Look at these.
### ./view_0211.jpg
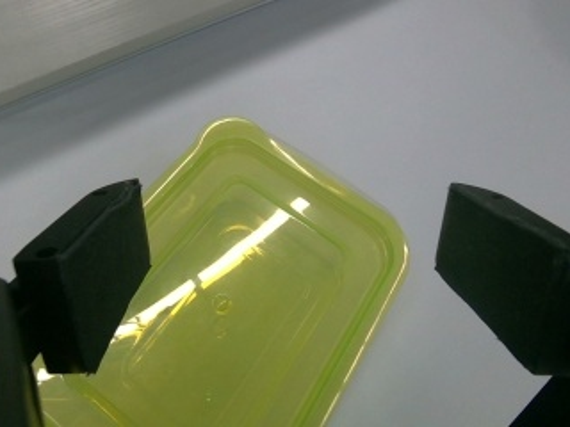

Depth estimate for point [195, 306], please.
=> approximately 19.3cm
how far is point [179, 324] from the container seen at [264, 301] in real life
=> approximately 4.4cm
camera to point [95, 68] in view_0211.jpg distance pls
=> approximately 24.3cm
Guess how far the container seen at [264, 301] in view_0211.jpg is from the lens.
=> approximately 19.9cm
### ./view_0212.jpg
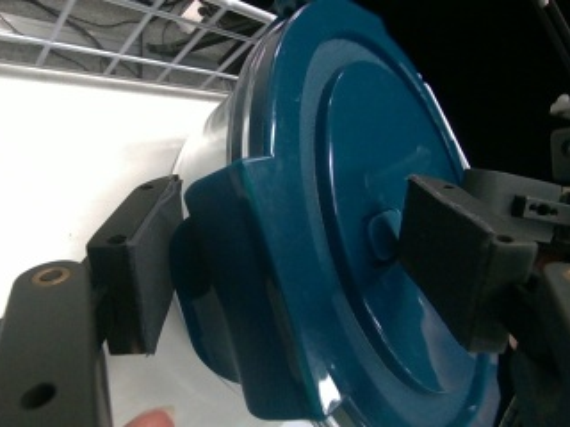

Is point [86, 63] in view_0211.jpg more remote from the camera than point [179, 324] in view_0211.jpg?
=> yes
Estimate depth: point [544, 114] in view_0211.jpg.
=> approximately 29.5cm
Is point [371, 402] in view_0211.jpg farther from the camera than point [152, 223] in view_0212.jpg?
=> yes
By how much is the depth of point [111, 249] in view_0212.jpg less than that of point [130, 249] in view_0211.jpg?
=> 2.2cm
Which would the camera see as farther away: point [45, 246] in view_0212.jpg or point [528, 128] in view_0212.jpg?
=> point [528, 128] in view_0212.jpg
